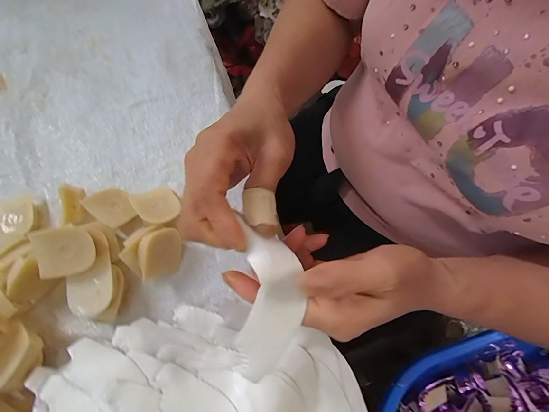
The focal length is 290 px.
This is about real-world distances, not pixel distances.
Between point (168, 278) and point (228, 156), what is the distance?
0.164 meters

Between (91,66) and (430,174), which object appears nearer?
(430,174)

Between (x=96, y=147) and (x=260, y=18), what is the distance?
39.30 inches

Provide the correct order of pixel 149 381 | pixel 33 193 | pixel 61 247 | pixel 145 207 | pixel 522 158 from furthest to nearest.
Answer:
pixel 33 193, pixel 145 207, pixel 61 247, pixel 149 381, pixel 522 158

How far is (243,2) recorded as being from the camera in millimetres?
1159

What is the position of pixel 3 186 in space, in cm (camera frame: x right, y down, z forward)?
(-28.9, -2.1, 30.1)

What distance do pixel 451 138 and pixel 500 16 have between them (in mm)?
70

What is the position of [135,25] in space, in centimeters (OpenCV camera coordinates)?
(-18.3, -23.7, 37.9)

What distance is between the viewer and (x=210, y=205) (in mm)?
158

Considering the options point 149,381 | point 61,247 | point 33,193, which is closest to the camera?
point 149,381

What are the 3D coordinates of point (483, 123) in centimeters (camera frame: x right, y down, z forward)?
(13.1, -5.2, 18.8)

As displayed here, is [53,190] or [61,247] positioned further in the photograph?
[53,190]

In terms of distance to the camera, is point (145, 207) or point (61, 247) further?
point (145, 207)

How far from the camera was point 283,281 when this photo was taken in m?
0.170

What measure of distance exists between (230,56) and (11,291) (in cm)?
121.7

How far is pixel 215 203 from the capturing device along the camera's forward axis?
0.520 feet

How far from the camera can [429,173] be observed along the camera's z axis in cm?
24.8

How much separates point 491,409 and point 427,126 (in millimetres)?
348

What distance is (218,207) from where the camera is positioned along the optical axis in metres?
0.159

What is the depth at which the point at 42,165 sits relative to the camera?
310 millimetres

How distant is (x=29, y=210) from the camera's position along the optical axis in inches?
11.19

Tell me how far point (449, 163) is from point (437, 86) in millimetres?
54

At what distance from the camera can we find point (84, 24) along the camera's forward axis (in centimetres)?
37.7
